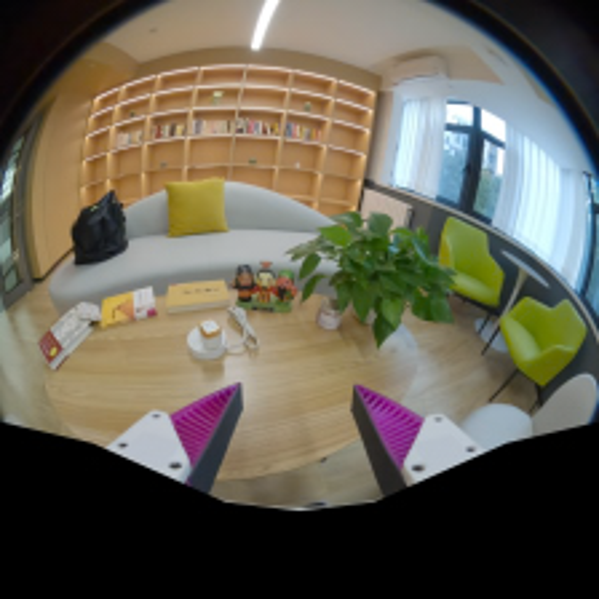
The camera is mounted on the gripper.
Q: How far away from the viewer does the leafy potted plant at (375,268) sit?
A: It's 53 cm away.
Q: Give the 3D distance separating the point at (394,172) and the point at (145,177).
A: That's roughly 324 cm.
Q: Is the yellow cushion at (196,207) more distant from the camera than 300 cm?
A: No.
